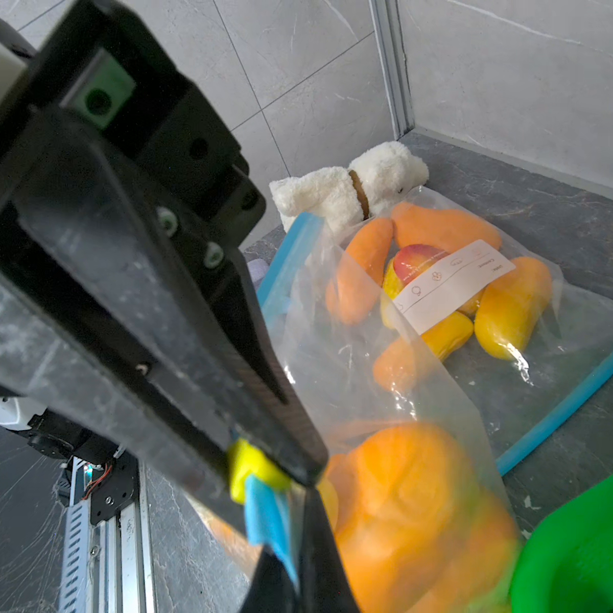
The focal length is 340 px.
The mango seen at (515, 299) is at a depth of 35 centimeters.
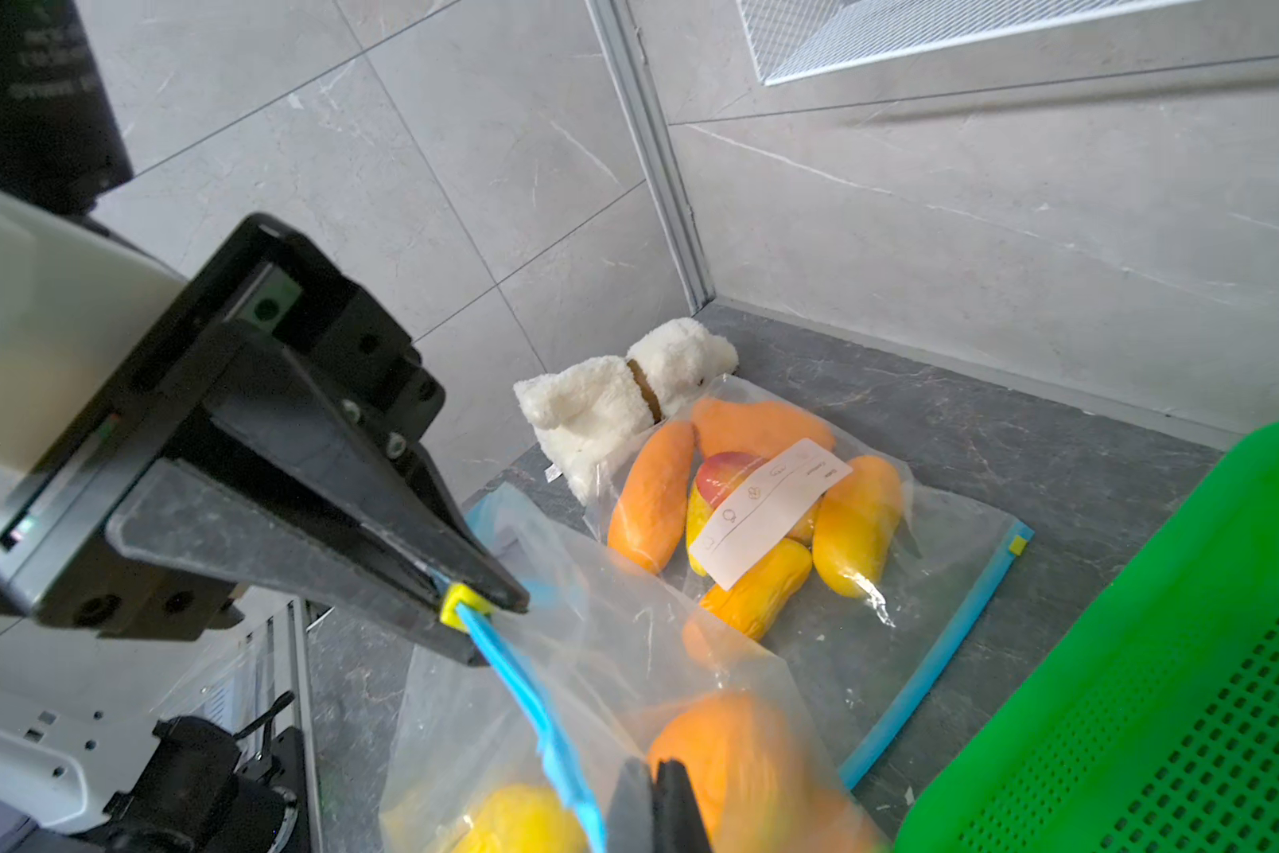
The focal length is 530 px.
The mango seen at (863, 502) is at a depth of 41 centimeters.
